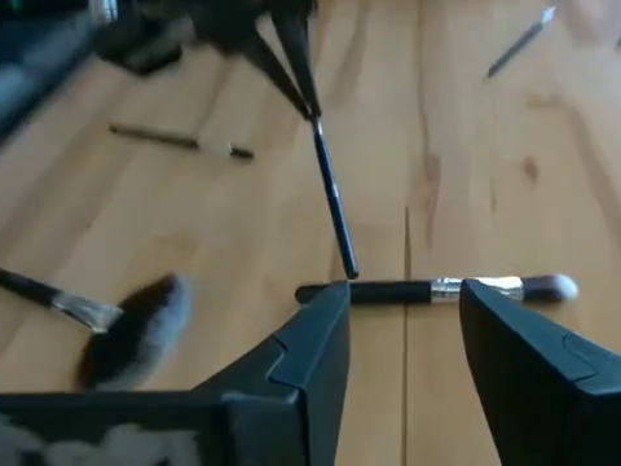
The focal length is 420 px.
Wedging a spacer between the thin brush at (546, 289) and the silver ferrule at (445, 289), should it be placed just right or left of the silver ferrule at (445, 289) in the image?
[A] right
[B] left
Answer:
A
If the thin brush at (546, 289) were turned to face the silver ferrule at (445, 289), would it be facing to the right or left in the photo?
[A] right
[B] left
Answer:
B
